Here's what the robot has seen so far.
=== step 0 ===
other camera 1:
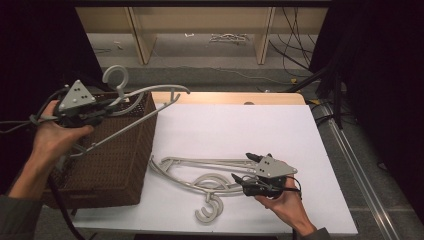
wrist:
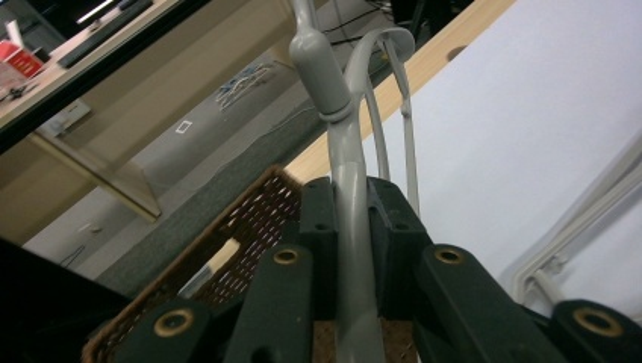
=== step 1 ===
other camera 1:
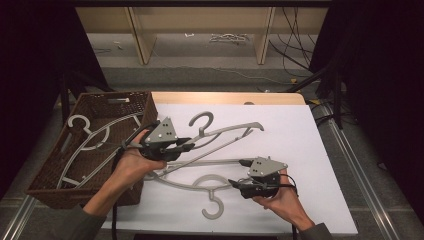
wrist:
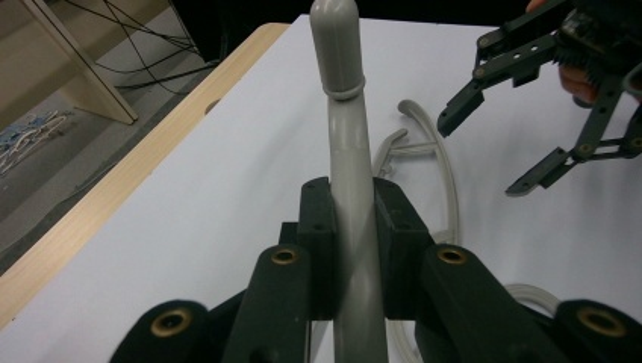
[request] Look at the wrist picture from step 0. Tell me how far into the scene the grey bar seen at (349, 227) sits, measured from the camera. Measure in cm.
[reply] Measured from the camera, the grey bar seen at (349, 227) is 9 cm away.
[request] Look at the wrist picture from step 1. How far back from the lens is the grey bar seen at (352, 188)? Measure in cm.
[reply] Relative to the camera, the grey bar seen at (352, 188) sits at a depth of 10 cm.
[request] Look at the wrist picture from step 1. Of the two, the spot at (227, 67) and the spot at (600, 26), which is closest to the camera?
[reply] Checking the spot at (227, 67) against the spot at (600, 26), the one with less depth is the spot at (600, 26).
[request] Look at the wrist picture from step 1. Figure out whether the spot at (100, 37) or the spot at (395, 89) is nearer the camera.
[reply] Between the spot at (395, 89) and the spot at (100, 37), the lens is nearest to the spot at (395, 89).
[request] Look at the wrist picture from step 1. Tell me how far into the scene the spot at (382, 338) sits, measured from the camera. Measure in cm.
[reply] The camera is separated from the spot at (382, 338) by 8 cm.
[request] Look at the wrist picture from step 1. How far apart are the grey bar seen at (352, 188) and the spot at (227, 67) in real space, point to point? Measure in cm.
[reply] Straight-line distance, the grey bar seen at (352, 188) to the spot at (227, 67): 55 cm.
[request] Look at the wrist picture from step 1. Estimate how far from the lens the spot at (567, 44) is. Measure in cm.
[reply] The spot at (567, 44) sits 20 cm from the camera.
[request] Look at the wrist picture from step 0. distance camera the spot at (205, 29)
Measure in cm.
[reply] As far as I can tell, the spot at (205, 29) is 143 cm from the camera.
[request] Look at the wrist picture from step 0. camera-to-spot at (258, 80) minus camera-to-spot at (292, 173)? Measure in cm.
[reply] Seen from the camera, the spot at (258, 80) lies further off than the spot at (292, 173) by about 159 cm.
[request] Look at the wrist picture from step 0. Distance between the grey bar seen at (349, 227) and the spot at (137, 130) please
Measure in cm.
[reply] The direct distance between the grey bar seen at (349, 227) and the spot at (137, 130) works out to 164 cm.
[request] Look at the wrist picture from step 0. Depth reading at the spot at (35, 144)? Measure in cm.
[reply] The camera is separated from the spot at (35, 144) by 126 cm.
